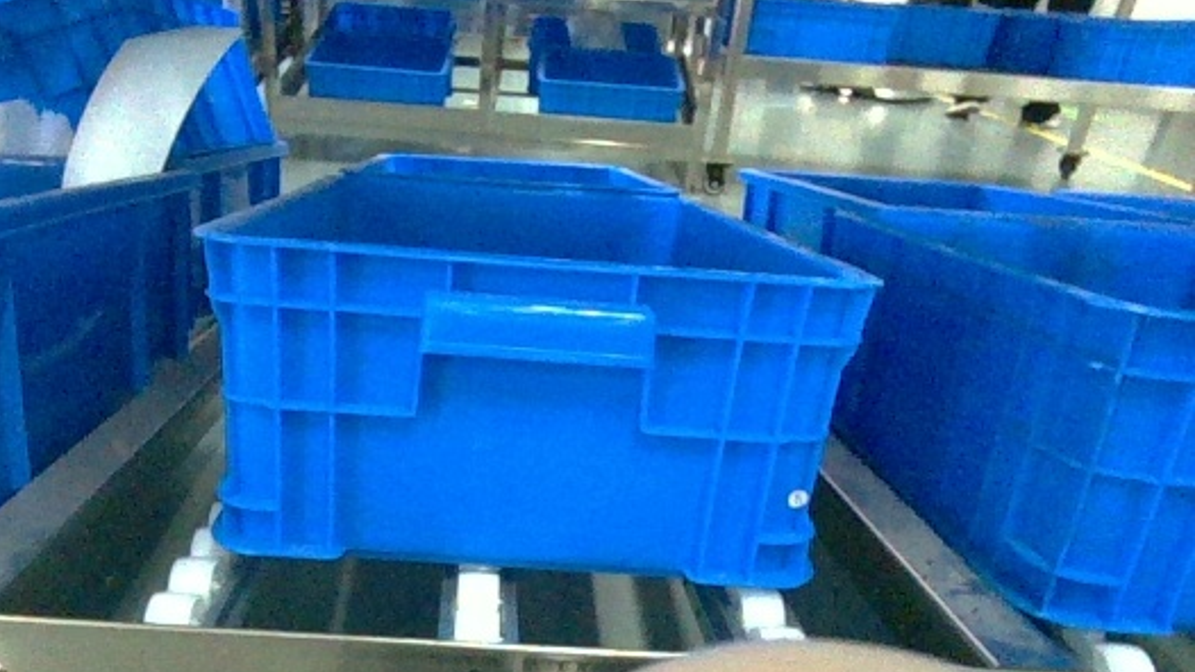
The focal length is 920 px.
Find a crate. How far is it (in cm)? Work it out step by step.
Pixel: (562, 373)
Opposite edges: (225, 352), (835, 391)
Span in pixels = √((835 - 225)² + (391 - 352)²) = 611 px
True span ≈ 28.7 cm
Distance = focal length × true span / span in pixels = 920 × 28.7 / 611 = 43.2 cm
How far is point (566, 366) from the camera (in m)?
0.424
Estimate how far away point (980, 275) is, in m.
0.519
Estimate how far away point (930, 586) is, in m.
0.452
